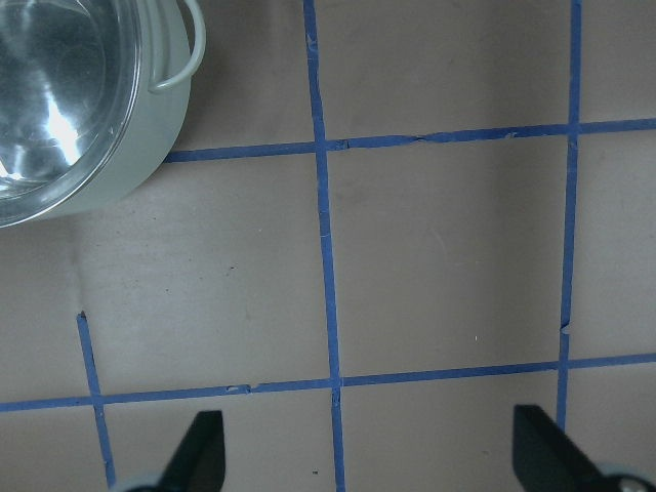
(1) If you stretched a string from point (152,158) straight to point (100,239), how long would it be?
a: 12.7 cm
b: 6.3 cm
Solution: a
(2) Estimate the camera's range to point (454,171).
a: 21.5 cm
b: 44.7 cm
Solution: b
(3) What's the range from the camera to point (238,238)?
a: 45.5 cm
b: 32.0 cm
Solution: a
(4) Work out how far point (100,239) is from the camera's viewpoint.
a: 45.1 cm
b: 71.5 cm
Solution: a
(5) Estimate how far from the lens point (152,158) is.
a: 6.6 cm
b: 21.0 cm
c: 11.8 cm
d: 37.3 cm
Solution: d
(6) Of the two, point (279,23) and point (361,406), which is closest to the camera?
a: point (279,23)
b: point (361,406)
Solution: a
